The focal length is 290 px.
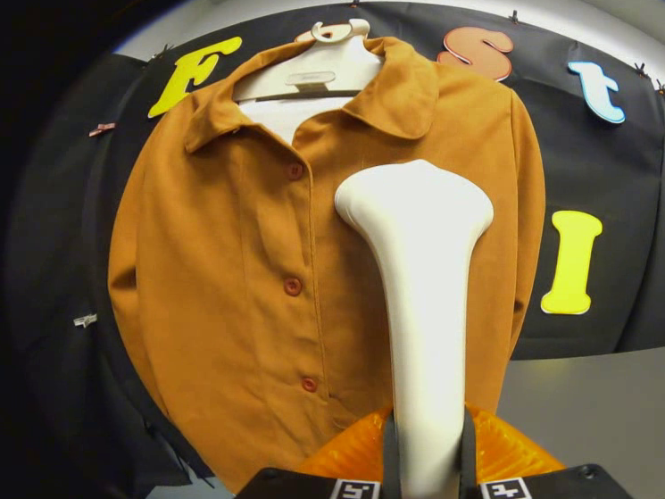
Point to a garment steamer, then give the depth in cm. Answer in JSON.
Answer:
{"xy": [427, 308], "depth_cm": 10.9}

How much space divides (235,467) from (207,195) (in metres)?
0.324

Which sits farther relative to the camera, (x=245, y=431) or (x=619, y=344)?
(x=619, y=344)

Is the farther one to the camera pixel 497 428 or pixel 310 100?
pixel 310 100

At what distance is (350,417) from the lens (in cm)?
21.0

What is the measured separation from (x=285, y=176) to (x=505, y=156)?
17.1 centimetres

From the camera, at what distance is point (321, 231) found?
217 mm

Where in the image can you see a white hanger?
(319, 63)

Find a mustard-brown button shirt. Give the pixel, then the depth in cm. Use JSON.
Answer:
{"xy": [237, 272], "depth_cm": 23.3}

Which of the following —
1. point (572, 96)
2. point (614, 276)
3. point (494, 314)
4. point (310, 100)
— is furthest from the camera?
point (614, 276)

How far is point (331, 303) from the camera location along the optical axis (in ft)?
0.702

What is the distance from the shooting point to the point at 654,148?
42.6 cm

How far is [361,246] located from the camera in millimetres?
210

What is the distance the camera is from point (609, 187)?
496 millimetres

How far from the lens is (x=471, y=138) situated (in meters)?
0.196

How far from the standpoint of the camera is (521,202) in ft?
0.630

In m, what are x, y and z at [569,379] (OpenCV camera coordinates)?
(0.266, 0.175, 0.223)

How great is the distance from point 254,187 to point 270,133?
0.164 feet

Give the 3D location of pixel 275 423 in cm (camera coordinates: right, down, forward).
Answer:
(-7.0, 18.0, 23.0)

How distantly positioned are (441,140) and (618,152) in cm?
75.2
